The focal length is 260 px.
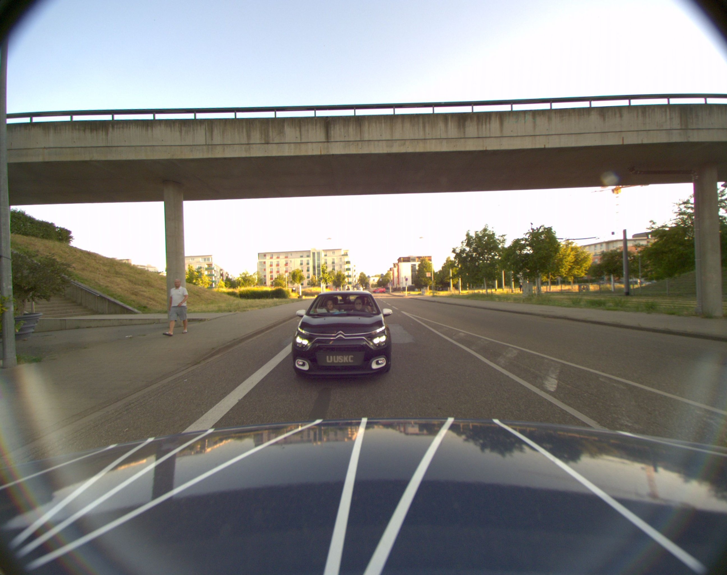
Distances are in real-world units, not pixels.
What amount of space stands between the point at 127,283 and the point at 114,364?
17800 millimetres

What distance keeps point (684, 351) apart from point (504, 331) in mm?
3973

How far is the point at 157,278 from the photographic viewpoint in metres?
23.4

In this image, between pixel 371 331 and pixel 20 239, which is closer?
pixel 371 331

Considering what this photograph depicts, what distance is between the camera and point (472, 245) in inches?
1124

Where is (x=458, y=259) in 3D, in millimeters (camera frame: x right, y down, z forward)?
(10547, -3443, 28921)

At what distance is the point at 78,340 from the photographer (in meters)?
8.62

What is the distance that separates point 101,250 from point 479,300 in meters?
32.7

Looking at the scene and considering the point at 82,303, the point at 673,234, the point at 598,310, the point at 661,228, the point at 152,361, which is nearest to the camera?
the point at 152,361

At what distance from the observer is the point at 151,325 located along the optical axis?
11.3 m

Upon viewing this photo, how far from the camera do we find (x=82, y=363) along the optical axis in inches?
224

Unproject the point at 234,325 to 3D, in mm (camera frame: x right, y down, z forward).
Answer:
(-5397, 1465, 10539)

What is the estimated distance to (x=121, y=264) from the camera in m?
22.3

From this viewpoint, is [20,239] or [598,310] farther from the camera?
[20,239]

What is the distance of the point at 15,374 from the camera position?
16.1 ft

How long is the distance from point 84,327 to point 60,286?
3396 millimetres

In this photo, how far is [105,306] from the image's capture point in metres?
14.4

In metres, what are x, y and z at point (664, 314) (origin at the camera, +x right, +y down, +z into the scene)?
(12.68, 1.03, 10.82)

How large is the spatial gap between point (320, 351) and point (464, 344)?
15.9 ft

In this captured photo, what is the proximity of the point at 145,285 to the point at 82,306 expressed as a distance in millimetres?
6207

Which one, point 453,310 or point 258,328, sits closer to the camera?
point 258,328

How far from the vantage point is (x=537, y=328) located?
32.0 feet

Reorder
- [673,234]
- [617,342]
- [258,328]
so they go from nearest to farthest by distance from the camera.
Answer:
[617,342] < [258,328] < [673,234]
